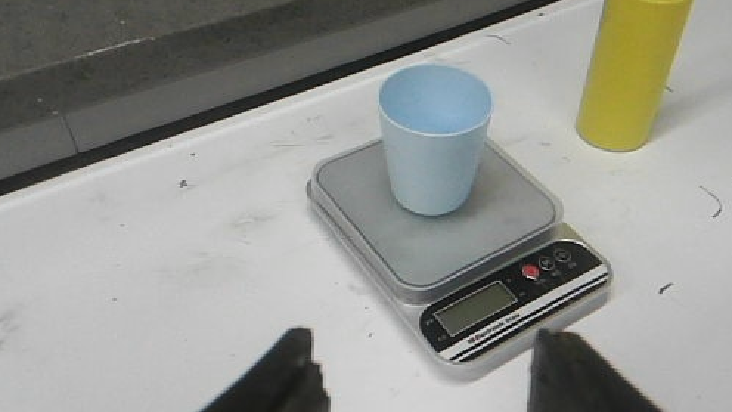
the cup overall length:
101 mm
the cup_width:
64 mm
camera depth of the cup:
499 mm
